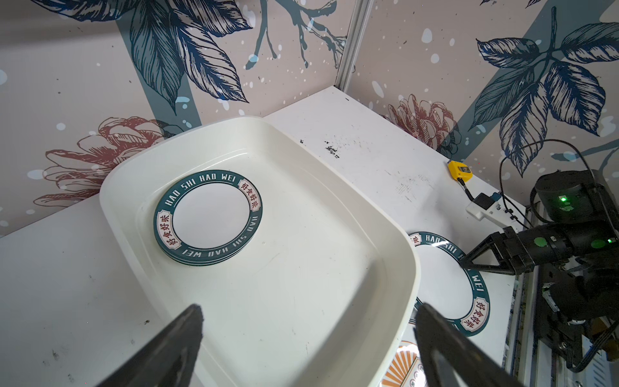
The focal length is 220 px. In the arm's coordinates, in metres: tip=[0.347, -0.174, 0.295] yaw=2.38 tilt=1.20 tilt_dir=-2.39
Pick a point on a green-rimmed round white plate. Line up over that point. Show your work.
Green-rimmed round white plate: at (209, 208)
Spot straight below the gripper: (277, 368)
Error right in the image: about -0.149 m
Error up in the image: about 0.220 m
Image right, in the arm's axes = (cos(yaw), sin(yaw)) = (cos(2.38), sin(2.38)) = (-0.724, 0.690)
Image up, in the arm's axes = (-sin(yaw), cos(yaw)) = (-0.690, -0.724)
Move = error right * image right + error up * image up = -0.149 * (-0.724, 0.690) + 0.220 * (-0.690, -0.724) = (-0.044, -0.262) m
Target = tip + move = (0.347, -0.174) + (-0.044, -0.262) = (0.303, -0.436) m
Distance to move = sqrt((-0.044)^2 + (-0.262)^2) = 0.266 m
Lined up before moving (within 0.02 m)? 0.266 >= 0.02, so no
